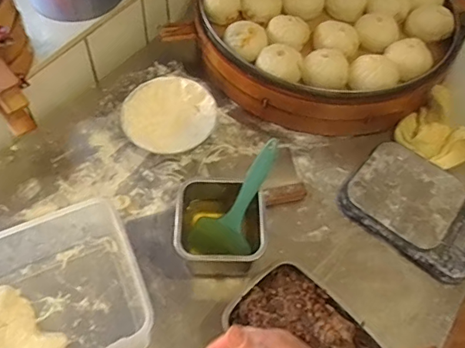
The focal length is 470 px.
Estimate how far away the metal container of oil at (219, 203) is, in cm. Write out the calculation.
Endpoints: (218, 179), (218, 277)
Real span ≈ 13.8 cm
Span in the image = 277 − 179 = 98 px
Distance from the camera = focal length × real span / span in the image = 470 × 13.8 / 98 = 66.2 cm
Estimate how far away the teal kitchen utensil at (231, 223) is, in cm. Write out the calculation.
Endpoints: (270, 139), (239, 255)
Real span ≈ 16.7 cm
Span in the image = √((270 − 239)² + (255 − 139)²) = 120 px
Distance from the camera = focal length × real span / span in the image = 470 × 16.7 / 120 = 65.4 cm
